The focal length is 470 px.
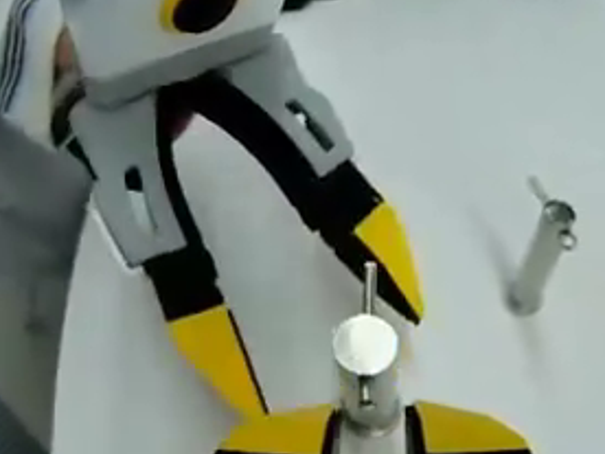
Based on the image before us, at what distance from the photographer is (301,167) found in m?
0.18

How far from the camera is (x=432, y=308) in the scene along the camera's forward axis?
0.21 m

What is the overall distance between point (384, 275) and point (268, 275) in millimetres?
74

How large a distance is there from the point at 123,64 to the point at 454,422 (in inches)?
5.36

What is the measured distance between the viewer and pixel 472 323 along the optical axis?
0.649 ft

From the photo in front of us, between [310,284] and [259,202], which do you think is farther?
[259,202]

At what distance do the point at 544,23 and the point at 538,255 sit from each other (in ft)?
1.13

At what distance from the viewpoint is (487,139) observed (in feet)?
0.92

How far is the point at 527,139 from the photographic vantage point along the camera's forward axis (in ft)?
0.91

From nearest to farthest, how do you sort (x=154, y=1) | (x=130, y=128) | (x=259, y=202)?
(x=154, y=1) < (x=130, y=128) < (x=259, y=202)

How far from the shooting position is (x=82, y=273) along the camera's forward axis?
244 millimetres

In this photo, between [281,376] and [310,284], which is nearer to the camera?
[281,376]

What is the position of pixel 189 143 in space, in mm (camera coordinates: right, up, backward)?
(-78, 56, -308)

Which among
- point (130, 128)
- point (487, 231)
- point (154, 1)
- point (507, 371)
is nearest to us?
point (154, 1)

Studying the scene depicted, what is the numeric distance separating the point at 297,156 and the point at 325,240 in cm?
3.4

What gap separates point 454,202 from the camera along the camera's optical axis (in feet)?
0.81

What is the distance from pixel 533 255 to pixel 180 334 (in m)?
0.14

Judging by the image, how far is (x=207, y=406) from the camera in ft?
0.61

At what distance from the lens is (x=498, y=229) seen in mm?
231

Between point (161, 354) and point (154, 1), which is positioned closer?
point (154, 1)

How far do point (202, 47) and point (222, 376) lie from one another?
0.11 meters

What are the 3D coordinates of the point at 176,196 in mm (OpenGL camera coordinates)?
(-44, 10, -158)

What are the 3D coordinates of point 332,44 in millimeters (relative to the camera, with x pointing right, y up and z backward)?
(23, 158, -381)
